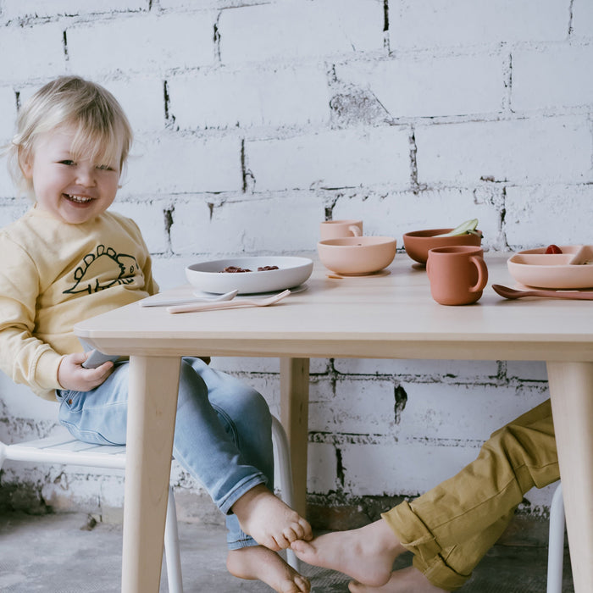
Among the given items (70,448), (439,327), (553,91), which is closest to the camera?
(439,327)

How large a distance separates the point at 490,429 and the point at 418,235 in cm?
54

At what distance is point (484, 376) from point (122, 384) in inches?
31.7

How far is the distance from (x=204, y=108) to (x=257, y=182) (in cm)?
20

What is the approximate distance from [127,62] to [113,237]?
1.53 feet

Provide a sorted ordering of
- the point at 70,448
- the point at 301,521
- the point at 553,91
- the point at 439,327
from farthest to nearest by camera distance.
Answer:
the point at 553,91 → the point at 70,448 → the point at 301,521 → the point at 439,327

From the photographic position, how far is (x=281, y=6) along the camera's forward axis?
1483mm

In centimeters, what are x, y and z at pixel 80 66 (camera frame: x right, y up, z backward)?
(-50, 53, -159)

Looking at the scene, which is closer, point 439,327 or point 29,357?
point 439,327

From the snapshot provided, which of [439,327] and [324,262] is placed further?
[324,262]

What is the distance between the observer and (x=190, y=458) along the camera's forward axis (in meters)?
1.01

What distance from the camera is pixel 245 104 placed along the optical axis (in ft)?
5.03

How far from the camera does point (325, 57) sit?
1.49 meters

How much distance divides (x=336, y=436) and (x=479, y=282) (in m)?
0.86

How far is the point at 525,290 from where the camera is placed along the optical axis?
0.92 metres

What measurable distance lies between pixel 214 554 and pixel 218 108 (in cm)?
101

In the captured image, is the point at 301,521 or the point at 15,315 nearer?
the point at 301,521

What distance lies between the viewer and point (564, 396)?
0.77 m

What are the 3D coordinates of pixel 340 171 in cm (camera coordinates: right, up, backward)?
(10, 28, -152)

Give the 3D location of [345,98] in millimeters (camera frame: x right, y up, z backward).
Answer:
(106, 430, -1499)

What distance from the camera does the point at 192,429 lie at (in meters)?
1.01

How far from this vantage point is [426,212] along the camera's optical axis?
1.50 metres

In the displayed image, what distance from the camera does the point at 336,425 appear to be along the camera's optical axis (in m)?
1.61
